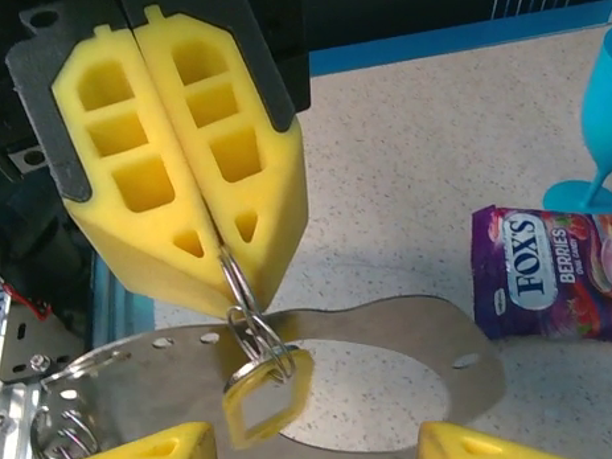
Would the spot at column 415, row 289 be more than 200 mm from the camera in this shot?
yes
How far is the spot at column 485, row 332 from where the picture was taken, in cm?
40.5 cm
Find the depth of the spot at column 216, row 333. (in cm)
10.9 cm
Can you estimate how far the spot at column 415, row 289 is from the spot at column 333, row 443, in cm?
15.0 cm
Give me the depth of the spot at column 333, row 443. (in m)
0.362 m
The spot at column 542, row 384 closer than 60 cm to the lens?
yes
